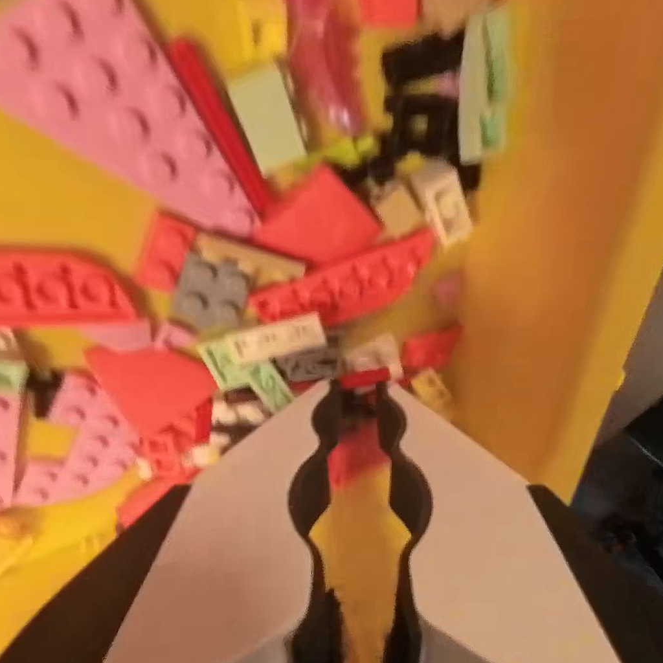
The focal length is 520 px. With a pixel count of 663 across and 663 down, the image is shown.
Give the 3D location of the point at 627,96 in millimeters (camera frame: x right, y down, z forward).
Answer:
(48, -36, 91)

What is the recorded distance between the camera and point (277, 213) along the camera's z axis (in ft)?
0.401

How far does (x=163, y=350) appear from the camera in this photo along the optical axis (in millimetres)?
133

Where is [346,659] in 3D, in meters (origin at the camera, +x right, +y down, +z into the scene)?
(0.003, 0.086, 0.121)

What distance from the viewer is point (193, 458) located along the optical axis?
0.507ft

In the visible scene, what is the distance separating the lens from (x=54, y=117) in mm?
102

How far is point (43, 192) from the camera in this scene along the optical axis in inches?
4.36

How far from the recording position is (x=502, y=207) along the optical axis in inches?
5.04

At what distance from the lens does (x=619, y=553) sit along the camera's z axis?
66.61 inches

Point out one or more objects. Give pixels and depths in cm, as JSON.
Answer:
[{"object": "pink wedge plate", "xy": [94, 87], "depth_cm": 10.2}, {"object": "long red plate", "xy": [0, 289], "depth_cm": 11.5}, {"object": "yellow bin", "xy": [586, 155], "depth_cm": 10.1}, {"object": "grey brick", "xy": [215, 282], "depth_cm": 12.8}]

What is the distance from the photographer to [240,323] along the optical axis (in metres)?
0.136
